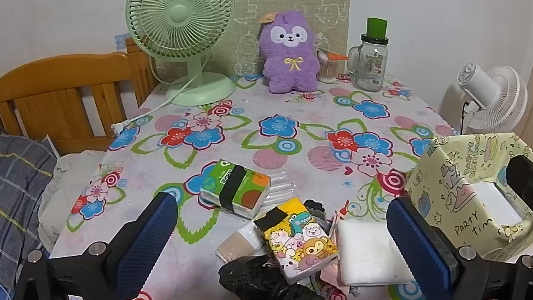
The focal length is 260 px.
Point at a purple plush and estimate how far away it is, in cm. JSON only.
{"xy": [286, 39], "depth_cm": 59.3}
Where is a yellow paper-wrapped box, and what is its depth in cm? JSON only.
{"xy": [444, 181], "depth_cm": 23.1}
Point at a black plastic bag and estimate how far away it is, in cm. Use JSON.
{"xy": [258, 281], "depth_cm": 19.1}
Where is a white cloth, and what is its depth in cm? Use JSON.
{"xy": [369, 257], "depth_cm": 20.4}
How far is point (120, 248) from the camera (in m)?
0.064
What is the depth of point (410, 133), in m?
0.461
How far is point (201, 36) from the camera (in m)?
0.457
